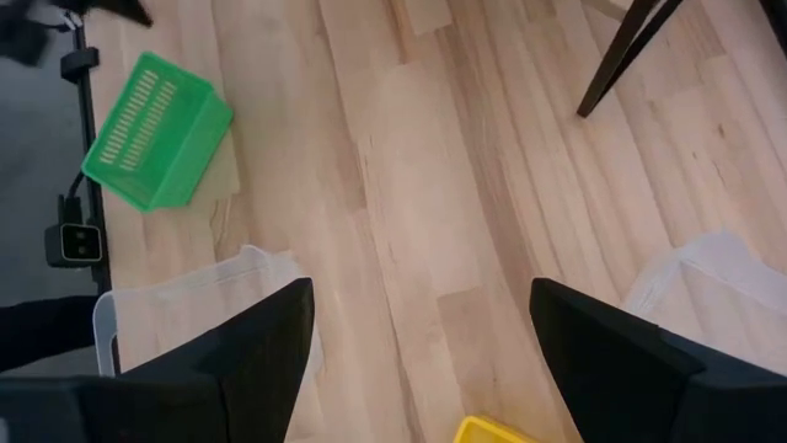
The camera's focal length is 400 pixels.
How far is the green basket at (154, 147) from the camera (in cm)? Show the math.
Actual size ≈ 16.1 cm
Opposite edges: (126, 200), (192, 75)
Size in pixels = √((192 - 126)² + (200 - 75)²) = 141 px
Distance = focal length · actual size / size in pixels = 400 · 16.1 / 141 = 45.7 cm
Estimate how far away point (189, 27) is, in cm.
49.9
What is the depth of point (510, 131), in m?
0.385
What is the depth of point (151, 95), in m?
0.456
